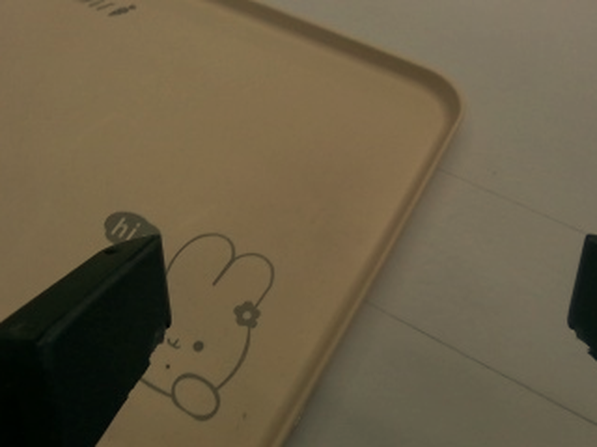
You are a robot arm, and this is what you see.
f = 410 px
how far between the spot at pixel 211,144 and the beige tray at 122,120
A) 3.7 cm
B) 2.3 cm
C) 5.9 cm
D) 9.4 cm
C) 5.9 cm

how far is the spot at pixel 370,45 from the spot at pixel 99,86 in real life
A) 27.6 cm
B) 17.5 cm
B) 17.5 cm

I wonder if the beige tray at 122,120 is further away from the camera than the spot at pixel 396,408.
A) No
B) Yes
B) Yes

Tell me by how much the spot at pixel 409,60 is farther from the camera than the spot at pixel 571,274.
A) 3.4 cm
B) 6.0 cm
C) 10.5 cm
B) 6.0 cm

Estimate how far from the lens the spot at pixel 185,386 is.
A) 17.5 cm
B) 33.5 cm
A) 17.5 cm

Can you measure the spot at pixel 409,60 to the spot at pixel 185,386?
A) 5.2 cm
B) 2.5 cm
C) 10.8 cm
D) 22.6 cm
D) 22.6 cm

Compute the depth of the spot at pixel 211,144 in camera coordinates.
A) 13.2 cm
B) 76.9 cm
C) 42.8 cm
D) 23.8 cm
D) 23.8 cm

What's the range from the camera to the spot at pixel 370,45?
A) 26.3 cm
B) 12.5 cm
A) 26.3 cm

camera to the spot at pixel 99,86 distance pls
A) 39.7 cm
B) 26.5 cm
B) 26.5 cm

